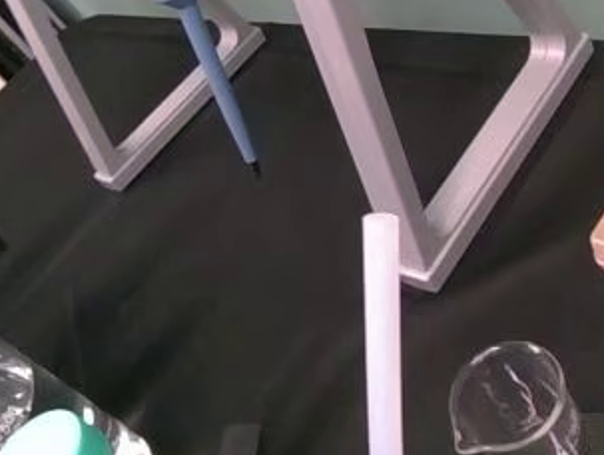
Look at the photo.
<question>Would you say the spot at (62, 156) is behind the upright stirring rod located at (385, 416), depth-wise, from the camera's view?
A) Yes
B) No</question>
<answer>A</answer>
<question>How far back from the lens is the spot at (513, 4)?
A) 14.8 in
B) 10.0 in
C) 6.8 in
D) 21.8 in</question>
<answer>A</answer>
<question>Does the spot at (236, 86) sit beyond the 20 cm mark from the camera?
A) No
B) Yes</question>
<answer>B</answer>
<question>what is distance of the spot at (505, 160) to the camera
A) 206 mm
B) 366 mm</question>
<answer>B</answer>
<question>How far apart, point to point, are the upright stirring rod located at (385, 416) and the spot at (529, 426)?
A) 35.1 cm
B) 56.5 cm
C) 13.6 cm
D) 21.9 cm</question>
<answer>C</answer>
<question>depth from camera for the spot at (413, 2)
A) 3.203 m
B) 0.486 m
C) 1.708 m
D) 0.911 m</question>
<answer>D</answer>
